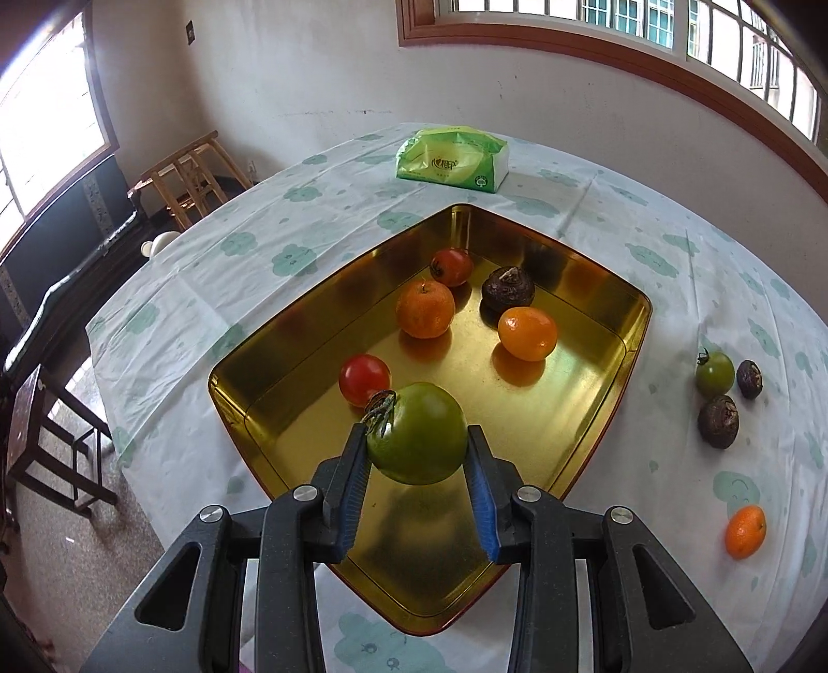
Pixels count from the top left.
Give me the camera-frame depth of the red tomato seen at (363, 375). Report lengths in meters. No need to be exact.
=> Close to 0.18 m.
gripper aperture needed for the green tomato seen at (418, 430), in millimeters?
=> Around 35 mm across.
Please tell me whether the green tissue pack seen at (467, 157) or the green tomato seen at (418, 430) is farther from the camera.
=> The green tissue pack is further.
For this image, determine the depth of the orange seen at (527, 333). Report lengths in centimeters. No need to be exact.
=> Roughly 19 cm from the viewpoint.
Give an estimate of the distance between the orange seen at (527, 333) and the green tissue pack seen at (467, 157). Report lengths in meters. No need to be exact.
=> 0.26 m
